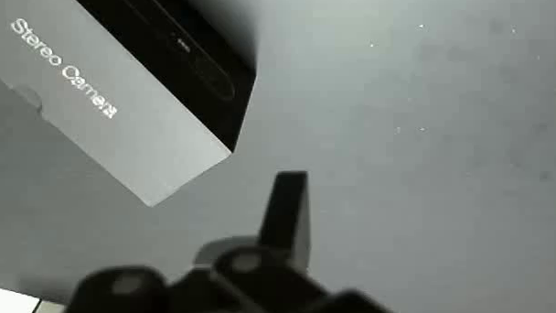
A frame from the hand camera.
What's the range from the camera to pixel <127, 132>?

423 millimetres

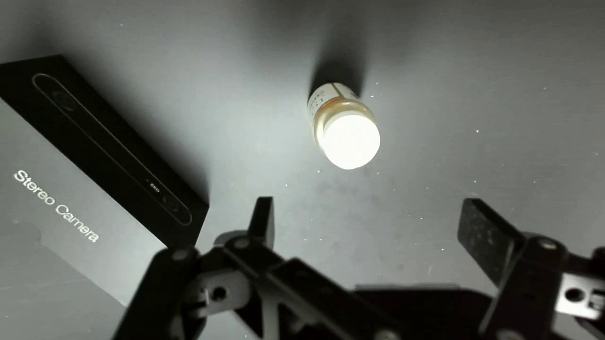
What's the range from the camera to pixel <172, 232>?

305 millimetres

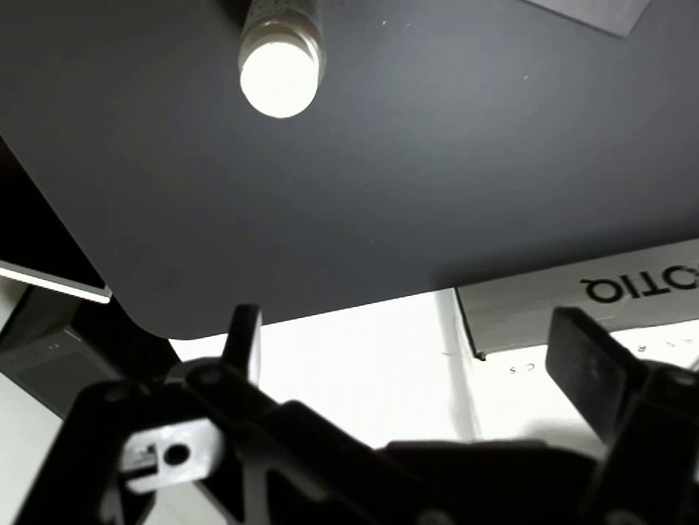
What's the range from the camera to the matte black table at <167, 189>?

437 millimetres

